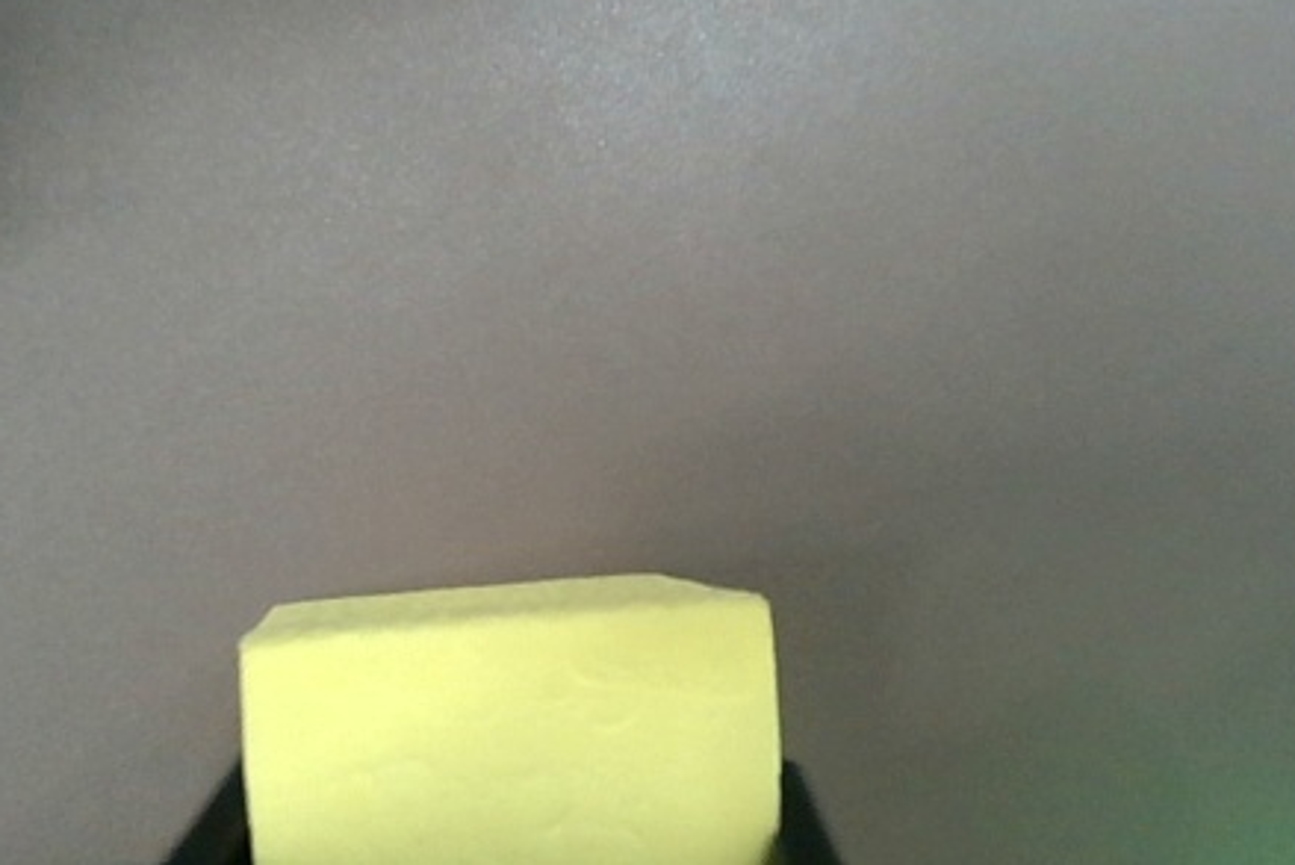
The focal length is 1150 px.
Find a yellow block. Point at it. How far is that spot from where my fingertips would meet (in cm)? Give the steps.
Where the fingertips would meet: at (521, 844), depth ≈ 16.4 cm
Yellow block: at (514, 783), depth ≈ 12.7 cm
Ahead = object depth - fingertip depth = 12.7 - 16.4 = -3.7 cm
Right of the fingertips ≈ 0.2 cm
Down from the fingertips ≈ -2.1 cm
Total distance = √(ahead² + right² + down²) = √((-3.7)² + 0.2² + (-2.1)²) = 4.3 cm
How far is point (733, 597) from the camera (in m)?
0.134
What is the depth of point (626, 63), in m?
0.195
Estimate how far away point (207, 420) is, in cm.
17.4
